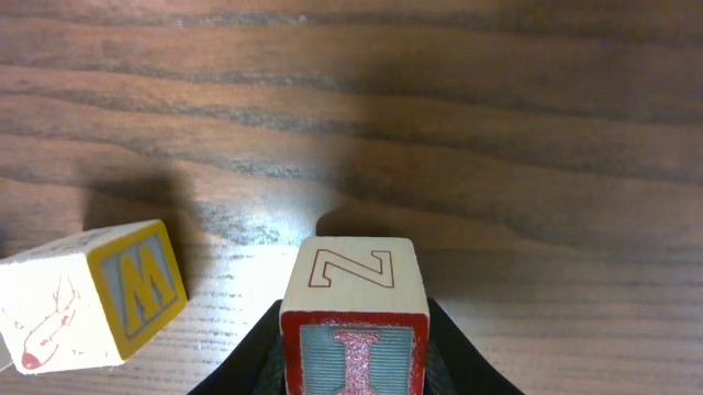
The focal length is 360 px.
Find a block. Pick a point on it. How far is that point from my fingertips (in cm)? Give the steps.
Where the fingertips would meet: at (347, 326), depth ≈ 9.5 cm
Block: at (355, 312), depth ≈ 6.9 cm
Forward = object depth - fingertip depth = 6.9 - 9.5 = -2.6 cm
Right of the fingertips ≈ 0.2 cm
Down from the fingertips ≈ -1.2 cm
Distance = √(forward² + right² + down²) = √((-2.6)² + 0.2² + (-1.2)²) = 2.9 cm
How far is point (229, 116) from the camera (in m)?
0.100
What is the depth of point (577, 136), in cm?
9.0
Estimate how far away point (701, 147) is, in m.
0.087
